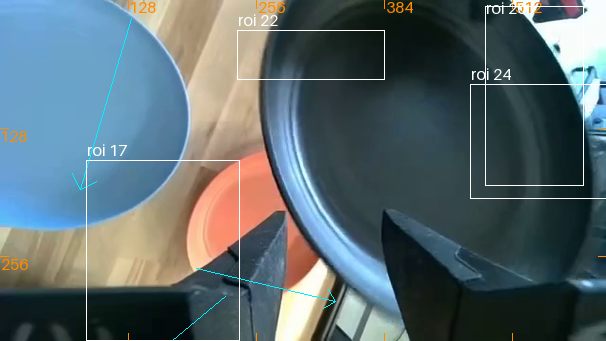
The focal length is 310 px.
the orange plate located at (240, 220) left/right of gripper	left
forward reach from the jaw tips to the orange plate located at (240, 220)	24.0 centimetres
